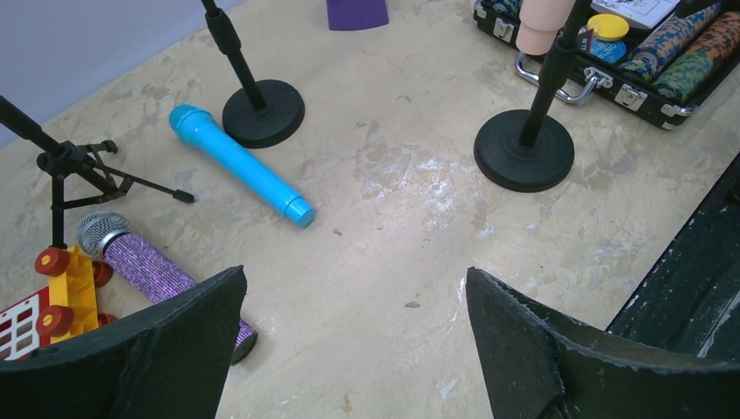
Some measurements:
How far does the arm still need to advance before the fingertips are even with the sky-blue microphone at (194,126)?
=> 11.7 inches
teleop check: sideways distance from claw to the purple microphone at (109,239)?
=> left 10.6 inches
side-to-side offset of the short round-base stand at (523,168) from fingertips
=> right 6.7 inches
